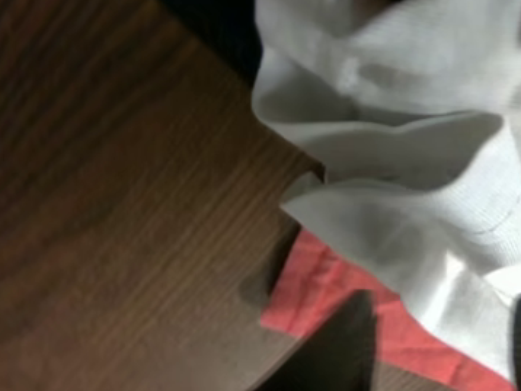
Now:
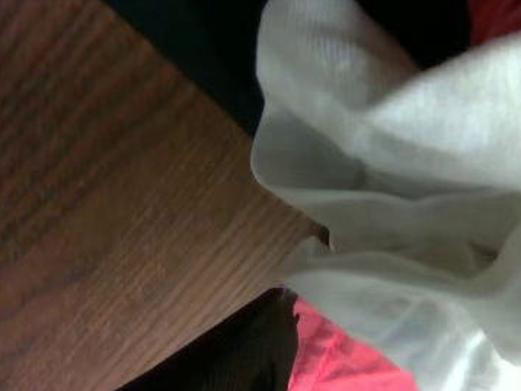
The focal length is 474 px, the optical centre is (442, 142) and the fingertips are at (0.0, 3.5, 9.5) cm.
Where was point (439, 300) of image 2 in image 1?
[421, 221]
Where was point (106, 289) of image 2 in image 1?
[122, 233]
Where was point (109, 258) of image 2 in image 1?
[123, 203]
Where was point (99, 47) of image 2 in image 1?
[108, 4]
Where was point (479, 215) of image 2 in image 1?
[453, 136]
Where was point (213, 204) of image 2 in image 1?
[216, 151]
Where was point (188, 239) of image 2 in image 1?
[195, 185]
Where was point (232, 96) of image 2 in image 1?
[232, 49]
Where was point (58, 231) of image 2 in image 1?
[76, 179]
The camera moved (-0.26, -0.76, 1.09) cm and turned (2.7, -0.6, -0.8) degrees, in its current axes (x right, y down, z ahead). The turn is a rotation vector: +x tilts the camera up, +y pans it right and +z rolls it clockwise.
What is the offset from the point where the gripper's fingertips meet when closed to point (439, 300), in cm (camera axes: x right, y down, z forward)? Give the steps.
Match in image 1: (421, 221)
Lens distortion: small
With the camera's turn undone = (421, 221) rotated by (-2.7, 0.6, 0.8) degrees = (425, 244)
Disparity in y = 244 - 300 = -56 px
Pixels from centre = 244 - 142 = 102 px
Depth = (focal length * move down - pixels from centre * move ahead) / disparity = (474 * (-0.76) - 102 * 1.09) / (-56) = (-360.24 - 111.18) / (-56) = -471.42 / (-56) = 8.4 cm
Right of the camera = (x - centre x) * depth / focal length = (439 - 442) * 8.4 / 474 = -0.1 cm
Down from the camera = (y - centre y) * depth / focal length = (300 - 142) * 8.4 / 474 = 2.8 cm
Offset = (right, down, depth) - fingertips = (-0.1, 2.8, 8.4) - (0.0, 3.5, 9.5) = (-0.1, -0.7, -1.1) cm
Is that point where the fingertips would close? maybe
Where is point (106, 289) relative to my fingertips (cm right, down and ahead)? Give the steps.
Match in image 1: (122, 233)
Lens distortion: small
With the camera's turn undone = (122, 233) rotated by (-2.7, 0.6, 0.8) degrees = (125, 251)
Disparity in y = 251 - 289 = -38 px
Pixels from centre = 251 - 142 = 109 px
Depth = (focal length * move down - pixels from centre * move ahead) / disparity = (474 * (-0.76) - 109 * 1.09) / (-38) = (-360.24 - 118.81) / (-38) = -479.05 / (-38) = 12.6 cm
Right of the camera = (x - centre x) * depth / focal length = (106 - 442) * 12.6 / 474 = -8.9 cm
Down from the camera = (y - centre y) * depth / focal length = (289 - 142) * 12.6 / 474 = 3.9 cm
Offset = (right, down, depth) - fingertips = (-8.9, 3.9, 12.6) - (0.0, 3.5, 9.5) = (-8.9, 0.4, 3.1) cm
Is that point where the fingertips would close? no
